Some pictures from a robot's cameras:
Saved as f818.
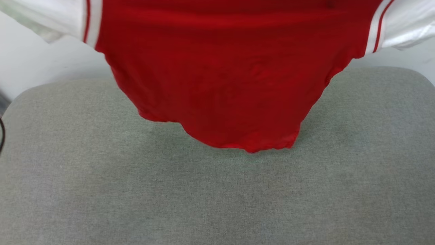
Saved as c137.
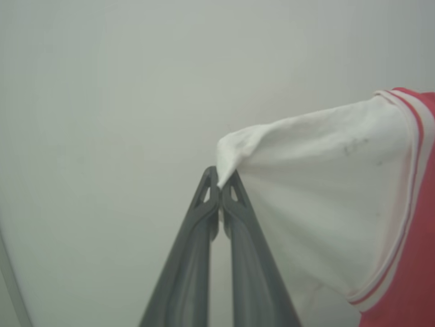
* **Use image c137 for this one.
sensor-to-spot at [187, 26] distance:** 608 millimeters
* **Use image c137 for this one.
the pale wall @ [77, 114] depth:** 608 millimeters
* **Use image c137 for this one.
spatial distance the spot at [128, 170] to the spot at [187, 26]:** 434 millimeters
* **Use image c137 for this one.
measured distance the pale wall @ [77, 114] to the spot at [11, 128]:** 166 millimeters
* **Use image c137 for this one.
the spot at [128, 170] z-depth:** 621 millimeters
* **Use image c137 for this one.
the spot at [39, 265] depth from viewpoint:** 622 millimeters
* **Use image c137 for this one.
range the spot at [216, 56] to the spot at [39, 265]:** 758 millimeters
